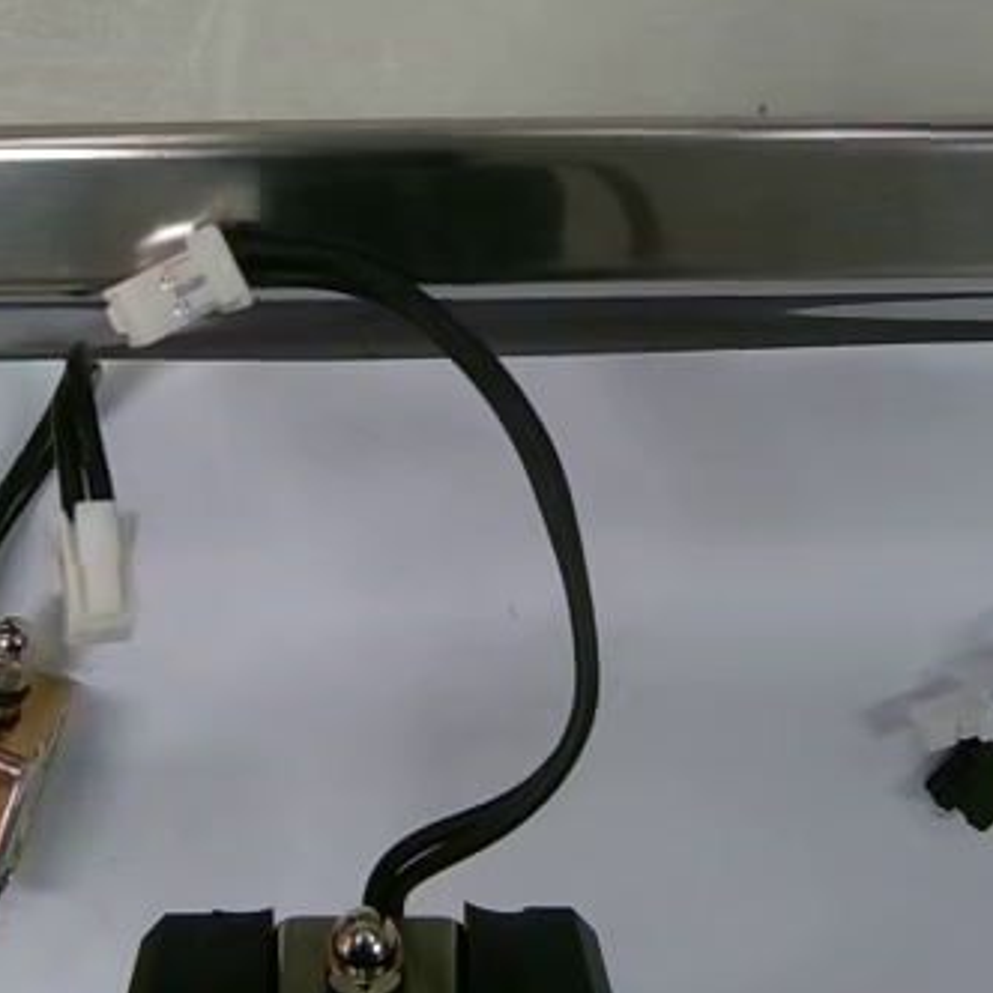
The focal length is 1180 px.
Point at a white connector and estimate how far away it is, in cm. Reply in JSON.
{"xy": [180, 279], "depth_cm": 8.6}
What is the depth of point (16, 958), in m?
0.142
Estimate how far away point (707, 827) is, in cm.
14.1
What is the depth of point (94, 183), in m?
0.084
